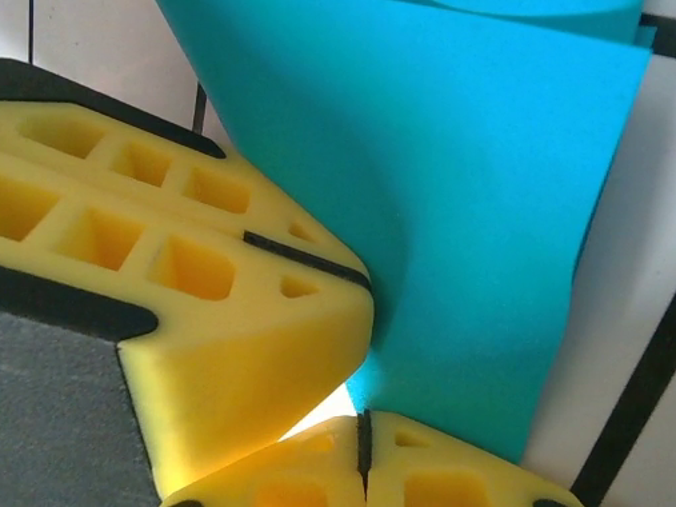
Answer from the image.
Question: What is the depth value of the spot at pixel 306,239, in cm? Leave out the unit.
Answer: 8.6

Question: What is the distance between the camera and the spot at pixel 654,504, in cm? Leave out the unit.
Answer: 6.5

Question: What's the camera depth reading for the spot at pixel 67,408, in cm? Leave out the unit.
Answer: 6.1

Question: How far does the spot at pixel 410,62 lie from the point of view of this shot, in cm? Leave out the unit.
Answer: 7.2

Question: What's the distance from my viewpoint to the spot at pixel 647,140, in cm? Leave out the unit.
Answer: 6.0

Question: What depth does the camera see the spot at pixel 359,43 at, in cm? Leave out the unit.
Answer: 7.6

